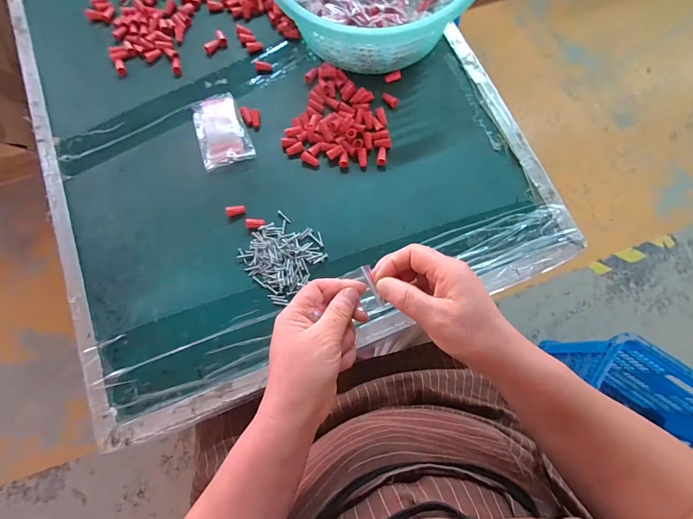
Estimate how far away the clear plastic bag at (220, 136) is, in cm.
47.4
